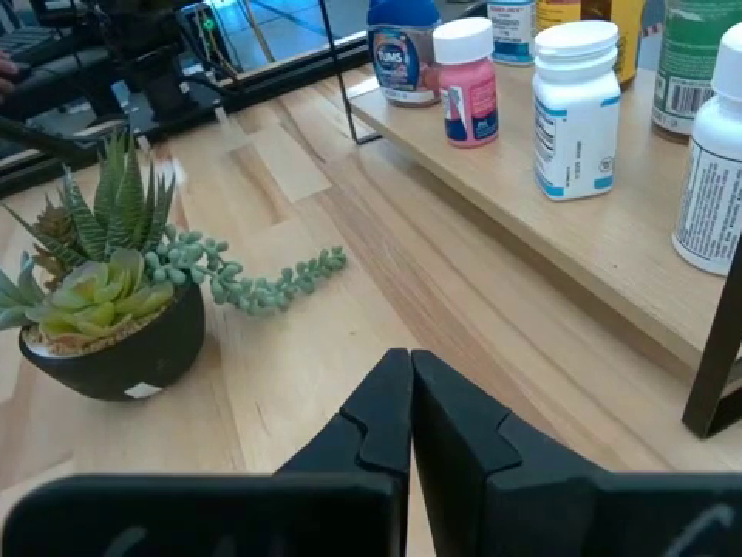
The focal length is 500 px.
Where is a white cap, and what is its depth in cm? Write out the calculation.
Location: (464, 37)
Opposite edges: (435, 45), (491, 37)
Size in the image = sqrt((491 - 435)**2 + (45 - 37)**2) = 57 px
True size ~ 3.6 cm
Depth = focal length * true size / size in the image = 500 * 3.6 / 57 = 31.6 cm
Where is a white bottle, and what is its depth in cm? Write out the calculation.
Location: (577, 87)
Opposite edges: (535, 110), (619, 109)
Size in the image = sqrt((619 - 535)**2 + (110 - 109)**2) = 84 px
True size ~ 4.1 cm
Depth = focal length * true size / size in the image = 500 * 4.1 / 84 = 24.4 cm
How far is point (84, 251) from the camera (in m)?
0.29
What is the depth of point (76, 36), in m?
1.00
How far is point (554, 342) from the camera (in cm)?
27.1
